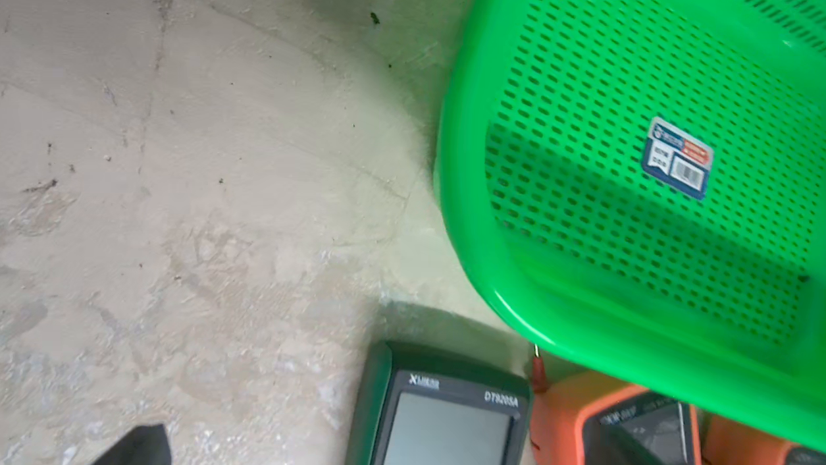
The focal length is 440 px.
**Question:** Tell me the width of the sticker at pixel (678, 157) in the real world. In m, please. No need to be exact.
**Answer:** Around 0.04 m across.

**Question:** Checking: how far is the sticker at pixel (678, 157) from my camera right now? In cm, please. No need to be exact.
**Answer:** Looks like 28 cm.

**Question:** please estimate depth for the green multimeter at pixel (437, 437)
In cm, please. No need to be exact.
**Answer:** Close to 21 cm.

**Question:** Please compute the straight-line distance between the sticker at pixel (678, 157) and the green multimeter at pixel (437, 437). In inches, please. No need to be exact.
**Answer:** Somewhere around 9 in.

